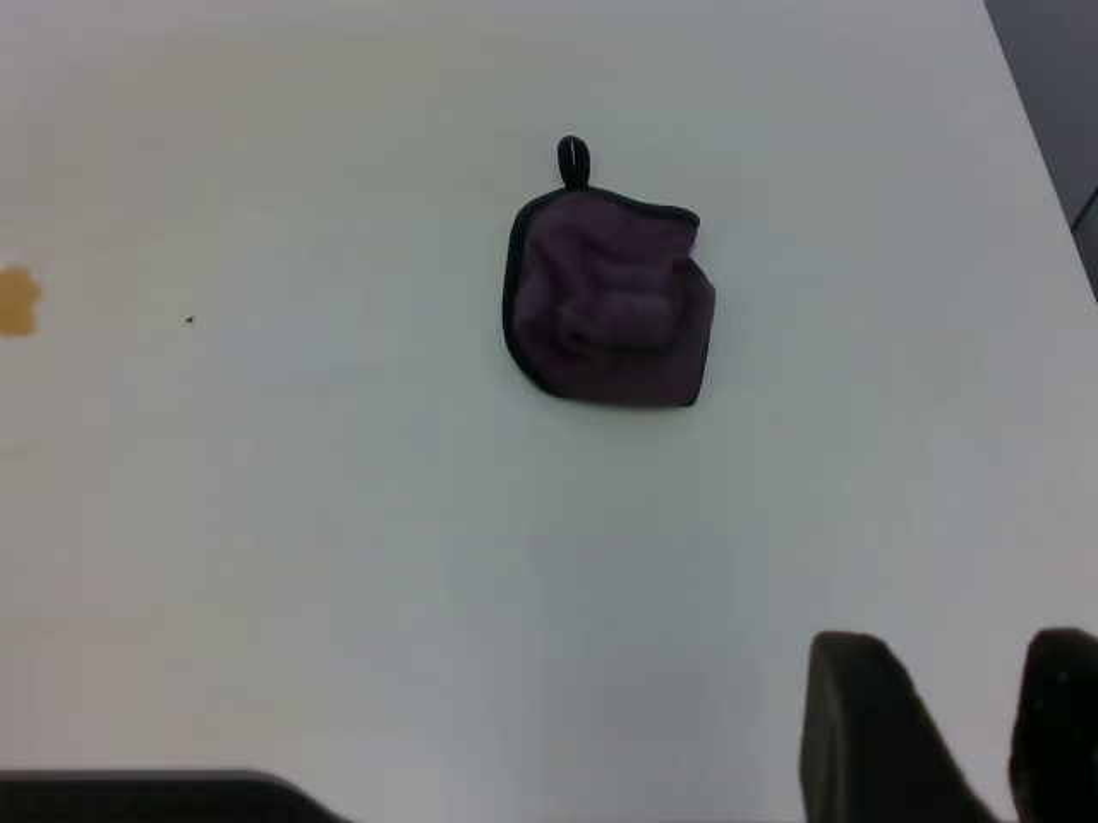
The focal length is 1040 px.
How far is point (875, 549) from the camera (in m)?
0.519
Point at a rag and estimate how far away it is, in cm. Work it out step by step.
Pixel: (609, 307)
Edges: (506, 260), (712, 286)
Size in the image = √((712 - 506)² + (286 - 260)²) = 208 px
Actual size ≈ 11.7 cm
Depth = focal length × actual size / size in the image = 1040 × 11.7 / 208 = 58.5 cm
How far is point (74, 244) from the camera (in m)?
0.605
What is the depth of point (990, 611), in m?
0.504
